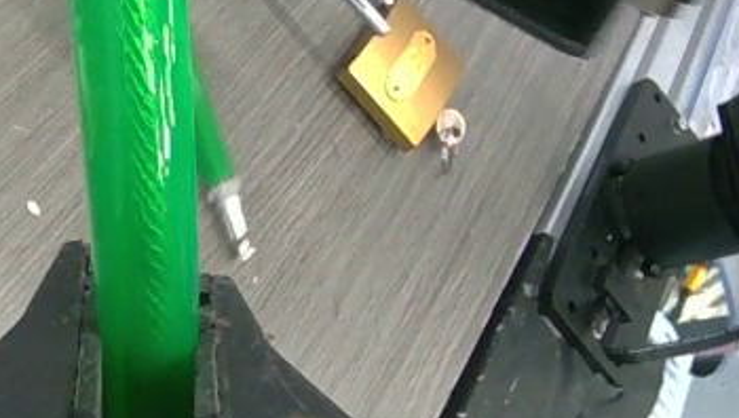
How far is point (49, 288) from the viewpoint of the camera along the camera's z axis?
113mm

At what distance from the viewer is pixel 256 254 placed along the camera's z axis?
37.3cm

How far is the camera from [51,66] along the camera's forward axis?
32.8 cm

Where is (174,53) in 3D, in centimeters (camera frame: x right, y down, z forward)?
(-2.0, -1.6, 8.9)

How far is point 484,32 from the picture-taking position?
0.521 meters

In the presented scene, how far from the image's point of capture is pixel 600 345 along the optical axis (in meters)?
0.497

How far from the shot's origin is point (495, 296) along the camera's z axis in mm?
467

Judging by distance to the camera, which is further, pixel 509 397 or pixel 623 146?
pixel 623 146

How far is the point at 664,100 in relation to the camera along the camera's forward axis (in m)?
0.609

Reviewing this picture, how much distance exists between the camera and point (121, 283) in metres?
0.095

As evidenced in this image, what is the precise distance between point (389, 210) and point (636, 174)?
0.540ft

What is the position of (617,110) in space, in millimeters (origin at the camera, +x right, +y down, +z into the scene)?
(144, -60, 585)

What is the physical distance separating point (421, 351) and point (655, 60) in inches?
12.19

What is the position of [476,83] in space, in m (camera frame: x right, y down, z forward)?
(0.054, -0.067, 0.503)

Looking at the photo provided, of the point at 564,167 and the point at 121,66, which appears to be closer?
the point at 121,66

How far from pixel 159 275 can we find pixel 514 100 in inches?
17.41

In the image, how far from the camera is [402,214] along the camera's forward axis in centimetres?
43.7

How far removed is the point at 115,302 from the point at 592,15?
0.170m

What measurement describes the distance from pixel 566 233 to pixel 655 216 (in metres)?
0.046

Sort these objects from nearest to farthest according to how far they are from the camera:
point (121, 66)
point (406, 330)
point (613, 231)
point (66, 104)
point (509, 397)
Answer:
1. point (121, 66)
2. point (66, 104)
3. point (406, 330)
4. point (509, 397)
5. point (613, 231)

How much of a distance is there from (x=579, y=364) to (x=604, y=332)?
2.1 centimetres

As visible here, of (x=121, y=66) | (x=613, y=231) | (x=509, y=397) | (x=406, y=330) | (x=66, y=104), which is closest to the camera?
(x=121, y=66)

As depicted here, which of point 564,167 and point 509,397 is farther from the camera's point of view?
point 564,167
